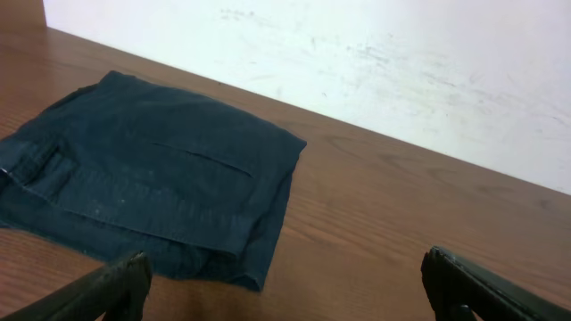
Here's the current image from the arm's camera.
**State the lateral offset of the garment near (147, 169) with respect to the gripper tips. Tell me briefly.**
13.0cm to the left.

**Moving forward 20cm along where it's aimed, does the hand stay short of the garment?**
no

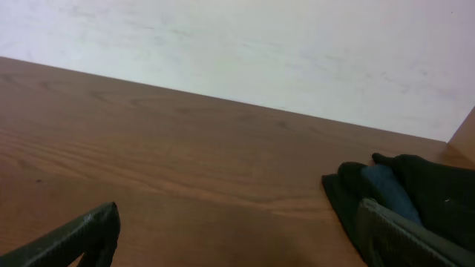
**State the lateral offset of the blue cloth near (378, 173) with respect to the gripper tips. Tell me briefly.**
23.8cm to the right.

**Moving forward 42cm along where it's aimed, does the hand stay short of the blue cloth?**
no

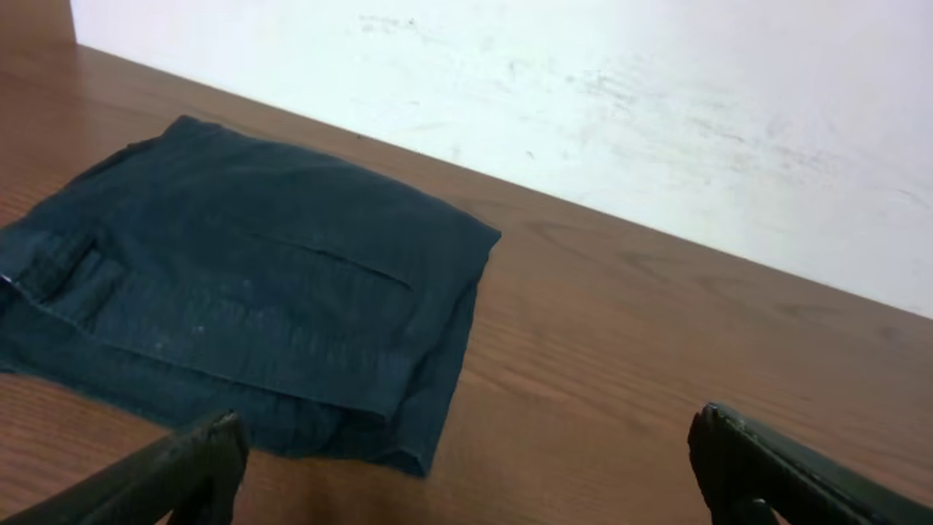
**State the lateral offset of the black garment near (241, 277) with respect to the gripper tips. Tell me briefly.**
13.1cm to the left.

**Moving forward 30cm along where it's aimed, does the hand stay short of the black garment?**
no

